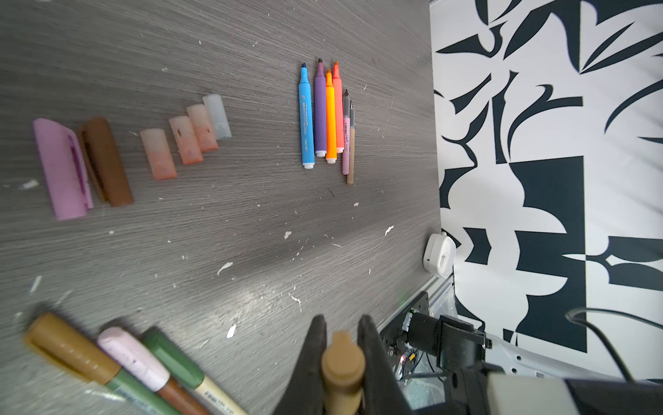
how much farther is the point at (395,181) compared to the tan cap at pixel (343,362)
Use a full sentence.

Depth-wise, the point at (395,181) exceeds the tan cap at pixel (343,362) by 40.9 cm.

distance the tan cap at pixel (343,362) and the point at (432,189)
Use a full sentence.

distance from the tan cap at pixel (343,362) to the point at (432,189) is roughly 60.7 cm

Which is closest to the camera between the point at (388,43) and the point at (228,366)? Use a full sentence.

Of the point at (388,43) and the point at (228,366), the shallower in depth is the point at (228,366).

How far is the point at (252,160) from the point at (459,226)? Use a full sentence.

The direct distance between the point at (252,160) and the point at (459,226) works out to 64.3 cm.

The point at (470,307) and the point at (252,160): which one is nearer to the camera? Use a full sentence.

Depth-wise, of the point at (470,307) and the point at (252,160), the nearer is the point at (252,160).

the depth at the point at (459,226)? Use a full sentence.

As far as I can tell, the point at (459,226) is 69.2 cm from the camera.

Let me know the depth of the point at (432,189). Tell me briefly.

The depth of the point at (432,189) is 61.9 cm.

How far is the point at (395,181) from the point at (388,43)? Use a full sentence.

Taking depth into account, the point at (395,181) and the point at (388,43) are 26.1 cm apart.

